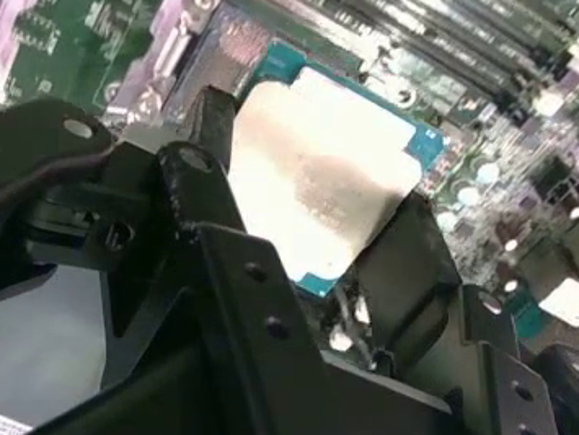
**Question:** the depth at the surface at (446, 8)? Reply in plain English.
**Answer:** It's 22.9 centimeters away.

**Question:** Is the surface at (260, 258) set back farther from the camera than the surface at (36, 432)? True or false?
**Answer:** true

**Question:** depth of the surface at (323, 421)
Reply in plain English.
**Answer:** The depth is 6.8 centimeters.

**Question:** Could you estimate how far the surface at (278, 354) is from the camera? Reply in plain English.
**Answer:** That's 7.4 centimeters.

